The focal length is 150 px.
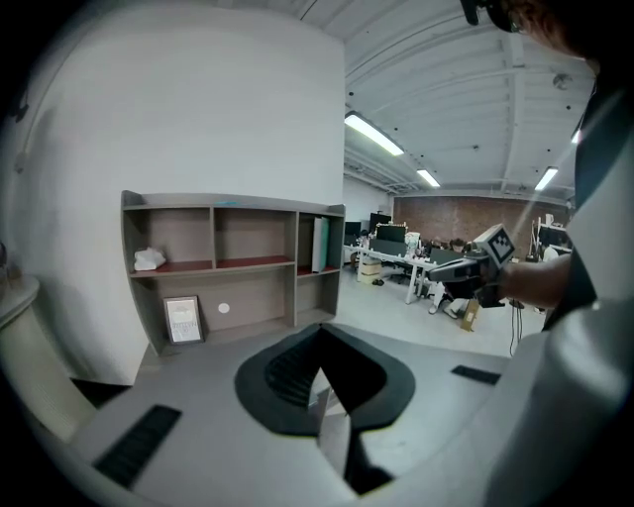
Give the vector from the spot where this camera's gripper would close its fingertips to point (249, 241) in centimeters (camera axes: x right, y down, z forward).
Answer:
(-31.2, -10.4, 50.6)

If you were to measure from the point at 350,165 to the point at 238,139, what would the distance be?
372.6 cm

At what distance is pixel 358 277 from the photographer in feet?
11.038

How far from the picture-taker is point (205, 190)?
46.9 centimetres

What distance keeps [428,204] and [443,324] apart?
13.864ft

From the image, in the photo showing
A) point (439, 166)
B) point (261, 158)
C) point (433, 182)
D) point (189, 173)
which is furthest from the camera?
point (433, 182)

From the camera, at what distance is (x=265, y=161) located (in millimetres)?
571

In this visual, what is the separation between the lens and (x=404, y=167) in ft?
10.466

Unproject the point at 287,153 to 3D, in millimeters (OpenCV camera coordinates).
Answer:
(-144, -464, 617)

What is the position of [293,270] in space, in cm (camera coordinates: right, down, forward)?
(-10.6, 7.8, 62.7)

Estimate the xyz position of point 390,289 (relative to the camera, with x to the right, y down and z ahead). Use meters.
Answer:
(1.520, 0.781, 2.908)

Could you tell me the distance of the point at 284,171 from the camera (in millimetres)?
628

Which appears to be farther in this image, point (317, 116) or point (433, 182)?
point (433, 182)

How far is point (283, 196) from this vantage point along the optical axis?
65.1 centimetres

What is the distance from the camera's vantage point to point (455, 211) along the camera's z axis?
11.936ft

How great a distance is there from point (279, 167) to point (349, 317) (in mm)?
855

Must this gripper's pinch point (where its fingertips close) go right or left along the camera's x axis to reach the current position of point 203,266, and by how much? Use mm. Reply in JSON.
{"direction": "left", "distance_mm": 415}

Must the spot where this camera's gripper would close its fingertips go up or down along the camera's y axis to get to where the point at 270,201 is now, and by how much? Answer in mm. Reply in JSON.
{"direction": "up", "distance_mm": 279}

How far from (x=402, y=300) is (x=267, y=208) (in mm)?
2785

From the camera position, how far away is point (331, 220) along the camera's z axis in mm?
785

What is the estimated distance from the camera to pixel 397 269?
4.194 metres

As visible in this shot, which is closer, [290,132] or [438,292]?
[290,132]

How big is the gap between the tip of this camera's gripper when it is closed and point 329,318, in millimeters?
745

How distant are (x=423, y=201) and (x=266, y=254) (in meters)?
5.660

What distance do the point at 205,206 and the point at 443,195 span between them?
231.44 inches

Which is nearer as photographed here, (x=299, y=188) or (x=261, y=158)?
(x=261, y=158)

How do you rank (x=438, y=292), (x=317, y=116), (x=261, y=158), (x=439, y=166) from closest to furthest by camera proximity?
(x=261, y=158) < (x=317, y=116) < (x=438, y=292) < (x=439, y=166)
